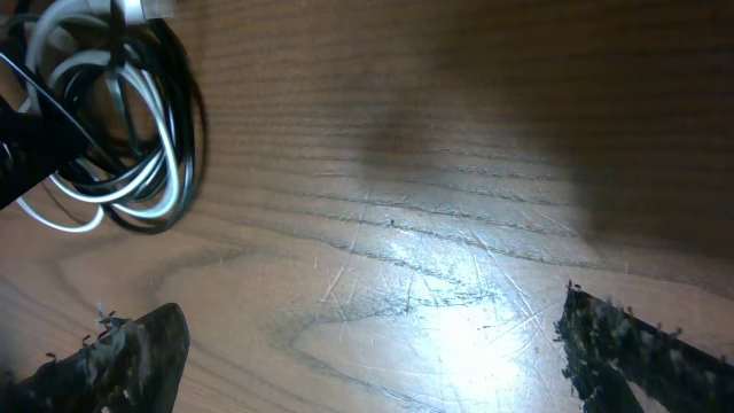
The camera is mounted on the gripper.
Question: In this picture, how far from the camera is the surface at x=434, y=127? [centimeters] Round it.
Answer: 13

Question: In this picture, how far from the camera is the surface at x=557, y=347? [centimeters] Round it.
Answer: 13

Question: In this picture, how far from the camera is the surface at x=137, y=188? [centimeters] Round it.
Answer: 18

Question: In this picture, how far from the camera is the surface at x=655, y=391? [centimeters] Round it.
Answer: 6

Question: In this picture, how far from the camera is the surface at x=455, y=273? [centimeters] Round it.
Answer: 14

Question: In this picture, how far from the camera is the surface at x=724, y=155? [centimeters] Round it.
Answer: 10

